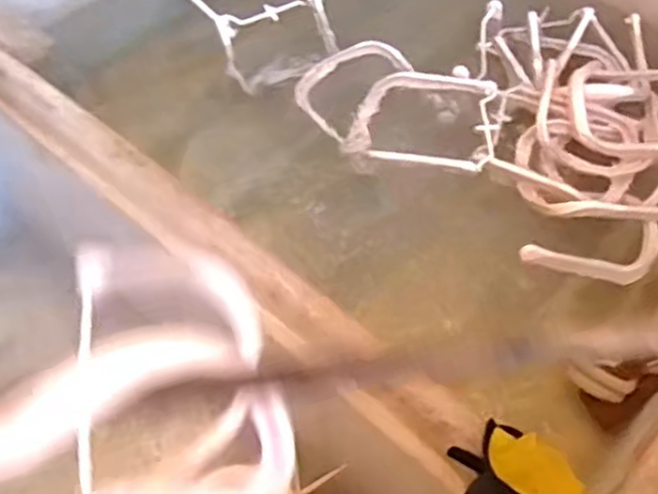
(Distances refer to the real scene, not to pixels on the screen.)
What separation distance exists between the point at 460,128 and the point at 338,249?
31.3 centimetres

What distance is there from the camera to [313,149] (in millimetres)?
968

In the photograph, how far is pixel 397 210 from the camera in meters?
0.88

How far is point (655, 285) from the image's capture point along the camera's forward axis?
82.1 centimetres

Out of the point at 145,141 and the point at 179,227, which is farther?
the point at 145,141

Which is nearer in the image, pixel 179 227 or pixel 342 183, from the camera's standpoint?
pixel 179 227

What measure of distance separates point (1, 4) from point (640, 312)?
94.7cm

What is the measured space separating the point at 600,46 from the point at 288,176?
514 mm

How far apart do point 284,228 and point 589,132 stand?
0.41m

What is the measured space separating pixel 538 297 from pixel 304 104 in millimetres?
429

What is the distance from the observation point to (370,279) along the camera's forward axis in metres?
0.81

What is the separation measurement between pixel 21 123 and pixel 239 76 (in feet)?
1.05

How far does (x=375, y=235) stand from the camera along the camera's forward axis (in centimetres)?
85.3

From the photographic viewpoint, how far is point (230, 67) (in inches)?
43.93

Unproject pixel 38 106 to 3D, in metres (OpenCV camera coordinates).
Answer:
(-0.320, -0.159, 0.877)

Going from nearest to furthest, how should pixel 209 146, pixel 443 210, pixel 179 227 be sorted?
1. pixel 179 227
2. pixel 443 210
3. pixel 209 146

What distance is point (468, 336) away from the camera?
30.42 inches

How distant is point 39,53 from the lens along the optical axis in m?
1.07

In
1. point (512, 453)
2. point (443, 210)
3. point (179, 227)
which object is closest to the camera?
point (512, 453)

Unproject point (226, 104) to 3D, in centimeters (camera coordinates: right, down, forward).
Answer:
(-14.5, -20.7, 109.5)

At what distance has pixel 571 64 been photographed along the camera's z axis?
1.05 metres

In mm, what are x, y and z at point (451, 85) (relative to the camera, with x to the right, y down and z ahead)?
(169, -224, 1009)

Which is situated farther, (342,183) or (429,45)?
(429,45)
